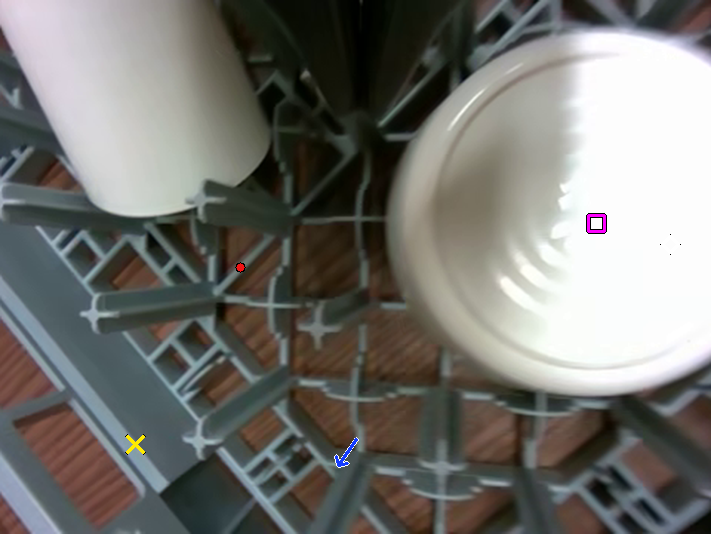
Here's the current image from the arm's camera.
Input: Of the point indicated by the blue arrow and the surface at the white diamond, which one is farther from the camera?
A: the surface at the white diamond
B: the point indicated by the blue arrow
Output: B: the point indicated by the blue arrow
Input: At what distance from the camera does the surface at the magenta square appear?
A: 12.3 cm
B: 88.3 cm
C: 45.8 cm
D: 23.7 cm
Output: A: 12.3 cm
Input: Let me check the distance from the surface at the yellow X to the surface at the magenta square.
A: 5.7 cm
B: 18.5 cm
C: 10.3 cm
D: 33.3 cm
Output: B: 18.5 cm
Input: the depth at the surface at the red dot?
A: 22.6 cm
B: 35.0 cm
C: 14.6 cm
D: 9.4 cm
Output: A: 22.6 cm
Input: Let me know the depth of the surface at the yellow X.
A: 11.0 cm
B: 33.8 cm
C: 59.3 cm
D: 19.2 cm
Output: D: 19.2 cm
